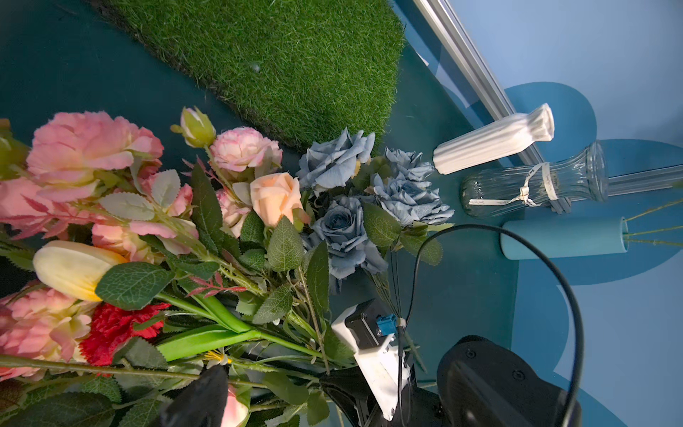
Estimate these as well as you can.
Compared with the white ribbed vase, does the red flower seen at [112, 331] have more room between it and the photo's top edge?
[A] no
[B] yes
-> B
If this photo were flipped horizontally, would the white ribbed vase appear on the right or left side of the gripper?
[A] right
[B] left
-> B
Which sideways error, left or right from the camera's view, does the white ribbed vase have when the gripper is the reference?
[A] left
[B] right
-> B
If this were one lens of a stereo pair, which would show the smaller disparity between left and right images: the white ribbed vase or the red flower seen at [112, 331]?
[A] the red flower
[B] the white ribbed vase
-> B
Of the red flower seen at [112, 331] and the white ribbed vase, is the white ribbed vase the one that isn't nearer the camera?
[A] yes
[B] no
-> A
